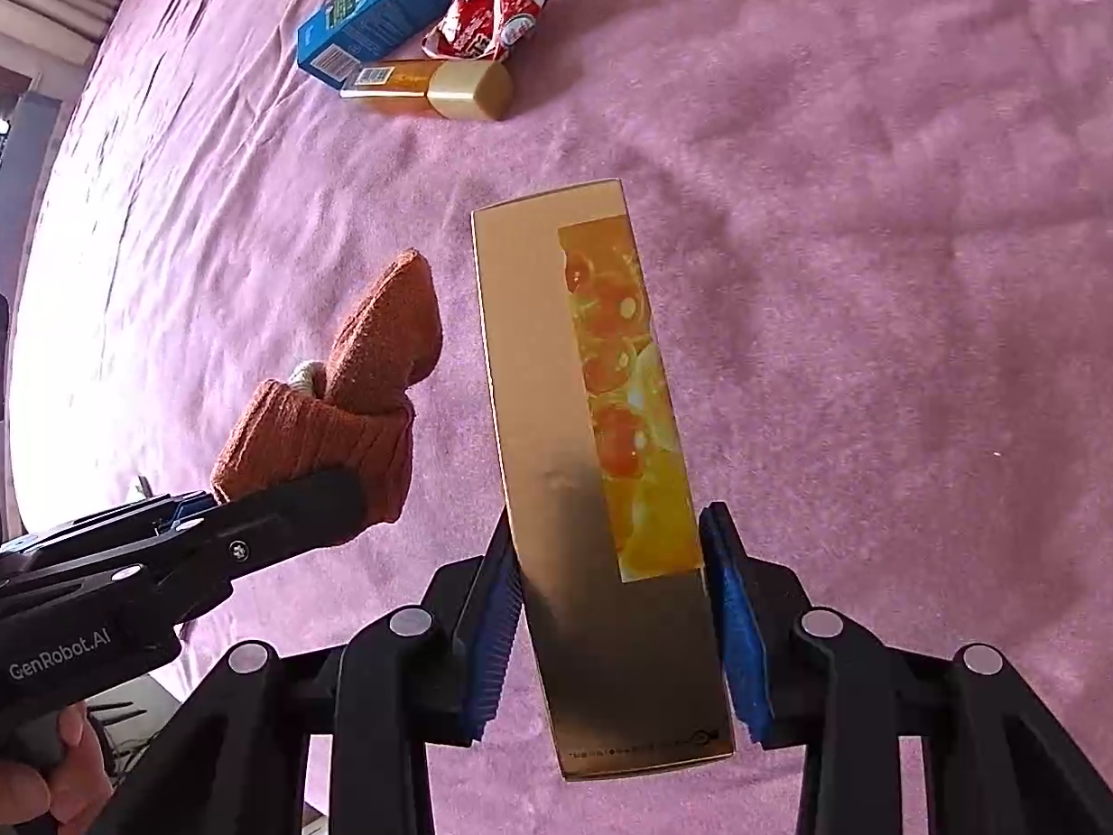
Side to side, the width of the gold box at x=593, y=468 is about 34 millimetres.
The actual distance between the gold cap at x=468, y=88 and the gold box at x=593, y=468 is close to 231 millimetres.
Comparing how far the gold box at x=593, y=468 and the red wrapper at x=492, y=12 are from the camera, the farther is the red wrapper.
